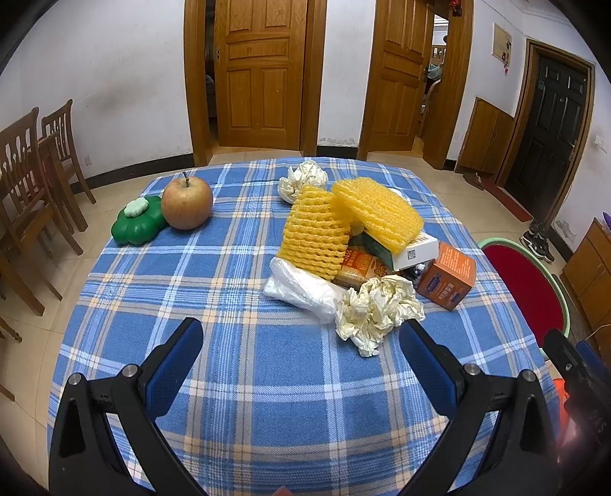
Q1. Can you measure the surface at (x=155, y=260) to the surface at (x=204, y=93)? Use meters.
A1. About 1.83 m

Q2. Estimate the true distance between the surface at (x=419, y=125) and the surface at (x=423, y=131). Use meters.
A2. About 0.20 m

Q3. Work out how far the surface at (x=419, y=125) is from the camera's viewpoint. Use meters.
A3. About 2.47 m

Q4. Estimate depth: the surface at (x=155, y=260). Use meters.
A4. About 0.24 m

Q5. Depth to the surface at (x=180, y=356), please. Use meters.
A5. About 0.08 m

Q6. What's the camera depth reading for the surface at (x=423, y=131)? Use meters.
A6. About 2.35 m

